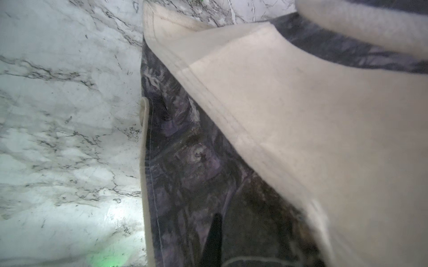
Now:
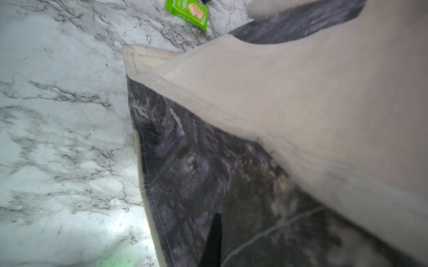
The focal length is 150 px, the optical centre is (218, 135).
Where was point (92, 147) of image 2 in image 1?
[75, 133]
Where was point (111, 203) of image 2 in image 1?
[100, 194]
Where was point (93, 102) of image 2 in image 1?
[73, 80]
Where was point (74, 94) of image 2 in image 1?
[49, 70]
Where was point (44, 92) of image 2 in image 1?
[11, 67]
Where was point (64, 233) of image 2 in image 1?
[48, 227]
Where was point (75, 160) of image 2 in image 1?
[56, 147]
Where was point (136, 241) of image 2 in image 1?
[130, 233]
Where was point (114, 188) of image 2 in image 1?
[103, 177]
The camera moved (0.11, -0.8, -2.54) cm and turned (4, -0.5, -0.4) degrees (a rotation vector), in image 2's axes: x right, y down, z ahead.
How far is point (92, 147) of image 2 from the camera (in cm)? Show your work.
In image 1: (75, 133)
Lens distortion: small
Without the rotation = (75, 133) rotated by (-4, 0.5, 0.4) degrees = (77, 142)
Parallax in x = 77 - 92 = -15 px
Pixels from centre = 77 - 218 = -141 px
Depth = (focal length * move right - pixels from centre * move ahead) / parallax = (150 * 0.11 - (-141) * (-2.54)) / (-15) = (16.5 - 358.14) / (-15) = -341.64 / (-15) = 22.8 cm
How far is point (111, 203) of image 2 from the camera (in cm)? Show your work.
In image 1: (100, 194)
Lens distortion: small
Without the rotation = (100, 194) rotated by (-4, 0.5, 0.4) degrees = (98, 205)
Parallax in x = 98 - 111 = -13 px
Pixels from centre = 98 - 218 = -120 px
Depth = (focal length * move right - pixels from centre * move ahead) / parallax = (150 * 0.11 - (-120) * (-2.54)) / (-13) = (16.5 - 304.8) / (-13) = -288.3 / (-13) = 22.2 cm
